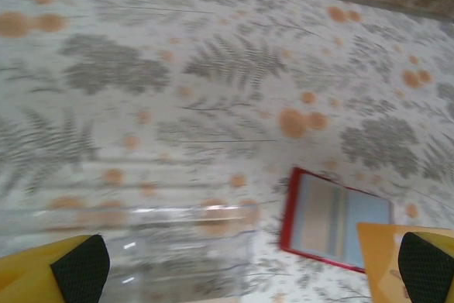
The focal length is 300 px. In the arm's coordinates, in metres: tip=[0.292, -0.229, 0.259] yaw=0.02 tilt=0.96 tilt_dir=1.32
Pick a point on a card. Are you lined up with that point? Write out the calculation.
Card: pixel (380, 258)
Where the gripper would land if lowered straight down: (167, 274)
Error right in the image ≈ 0.114 m
Error up in the image ≈ 0.005 m
Image right, in the arm's axes = (cos(yaw), sin(yaw)) = (cos(0.02), sin(0.02)) = (1.000, 0.020)
Image up, in the arm's axes = (-sin(yaw), cos(yaw)) = (-0.020, 1.000)
Move = error right × image right + error up × image up = 0.114 × (1.000, 0.020) + 0.005 × (-0.020, 1.000) = (0.114, 0.007) m
Goal = tip + move = (0.292, -0.229) + (0.114, 0.007) = (0.406, -0.222) m
Length of the move = √(0.114² + 0.007²) = 0.114 m
Lined up (within 0.02 m)? 0.114 ≥ 0.02, so no
